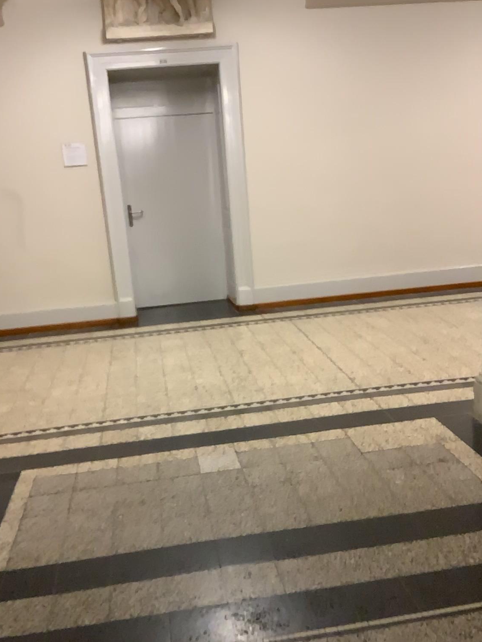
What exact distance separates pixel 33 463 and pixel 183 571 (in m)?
1.37

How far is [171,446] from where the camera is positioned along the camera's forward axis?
3675 mm

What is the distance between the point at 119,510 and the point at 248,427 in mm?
1065

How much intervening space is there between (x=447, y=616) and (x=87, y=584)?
4.09ft

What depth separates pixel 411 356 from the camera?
193 inches

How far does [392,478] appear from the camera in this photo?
3.11m

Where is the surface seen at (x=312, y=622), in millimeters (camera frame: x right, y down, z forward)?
(228, 969, 2192)

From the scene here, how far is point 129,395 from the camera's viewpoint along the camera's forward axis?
14.8 ft

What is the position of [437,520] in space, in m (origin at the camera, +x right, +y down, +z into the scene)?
(0.79, 0.80, 2.75)

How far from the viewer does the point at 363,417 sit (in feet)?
12.7

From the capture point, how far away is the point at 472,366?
15.2 ft

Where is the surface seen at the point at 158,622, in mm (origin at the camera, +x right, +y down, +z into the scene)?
(-272, 993, 2239)

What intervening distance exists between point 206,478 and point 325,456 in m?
0.61

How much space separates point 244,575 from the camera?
2.47 meters

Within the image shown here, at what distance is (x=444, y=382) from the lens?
431 cm

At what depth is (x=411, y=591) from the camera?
7.59 feet
